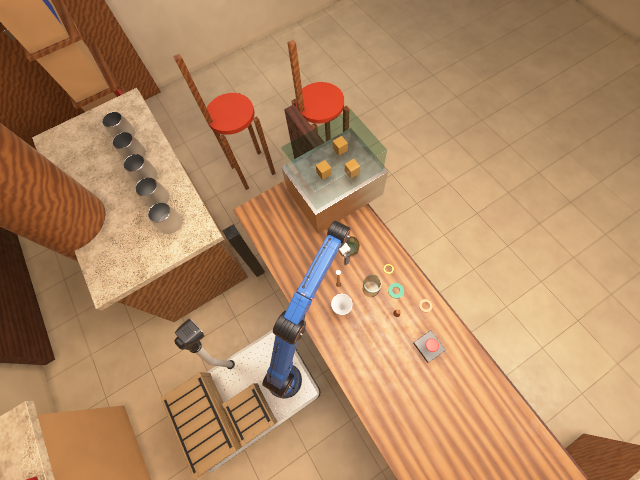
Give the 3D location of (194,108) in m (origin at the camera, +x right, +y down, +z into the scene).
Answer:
(-1.298, -1.360, 3.564)

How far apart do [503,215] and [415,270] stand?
4.904 feet

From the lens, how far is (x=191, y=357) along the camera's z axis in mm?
2617

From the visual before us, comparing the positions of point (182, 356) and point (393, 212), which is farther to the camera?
point (393, 212)

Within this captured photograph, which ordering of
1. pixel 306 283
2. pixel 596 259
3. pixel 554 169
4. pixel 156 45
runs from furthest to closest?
pixel 156 45, pixel 554 169, pixel 596 259, pixel 306 283

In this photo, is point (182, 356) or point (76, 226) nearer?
point (76, 226)

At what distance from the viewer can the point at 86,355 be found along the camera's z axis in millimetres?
2664

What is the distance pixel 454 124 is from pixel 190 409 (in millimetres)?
3216

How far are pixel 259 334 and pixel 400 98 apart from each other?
263.1 cm

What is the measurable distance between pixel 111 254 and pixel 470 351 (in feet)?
6.669

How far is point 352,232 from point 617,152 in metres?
2.811

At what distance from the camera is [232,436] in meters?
2.041

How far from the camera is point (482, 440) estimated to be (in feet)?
5.198

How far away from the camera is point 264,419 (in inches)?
81.60

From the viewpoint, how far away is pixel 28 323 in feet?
8.584

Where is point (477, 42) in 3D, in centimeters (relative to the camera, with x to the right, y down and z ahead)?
(169.4, -212.4, 370.7)

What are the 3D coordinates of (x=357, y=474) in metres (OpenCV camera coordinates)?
(0.248, 1.548, 2.276)

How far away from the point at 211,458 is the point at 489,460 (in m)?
1.459

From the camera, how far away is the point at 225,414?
214.0cm

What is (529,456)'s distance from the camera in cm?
155.1

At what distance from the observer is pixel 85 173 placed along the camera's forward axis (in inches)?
87.27

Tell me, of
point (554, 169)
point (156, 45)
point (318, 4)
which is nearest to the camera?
point (554, 169)

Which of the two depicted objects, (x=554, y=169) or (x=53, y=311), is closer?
(x=53, y=311)
